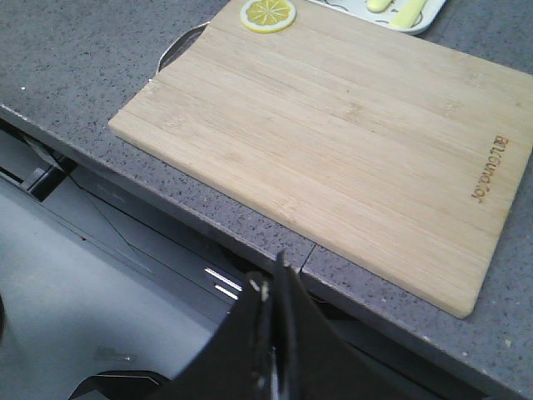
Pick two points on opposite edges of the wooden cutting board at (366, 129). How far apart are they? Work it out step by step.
Actual span ≈ 32.0 cm
Endpoints: (197, 41), (510, 205)
Span in the image = √((510 - 197)² + (205 - 41)²) = 353 px
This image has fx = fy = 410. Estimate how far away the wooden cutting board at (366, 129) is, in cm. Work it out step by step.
Depth = focal length × actual span / span in the image = 410 × 32.0 / 353 = 37.2 cm
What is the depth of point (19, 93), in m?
0.419
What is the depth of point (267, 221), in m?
0.332
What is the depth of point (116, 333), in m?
1.107
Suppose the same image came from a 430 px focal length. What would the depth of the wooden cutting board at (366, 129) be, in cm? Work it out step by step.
Depth = focal length × actual span / span in the image = 430 × 32.0 / 353 = 39.0 cm
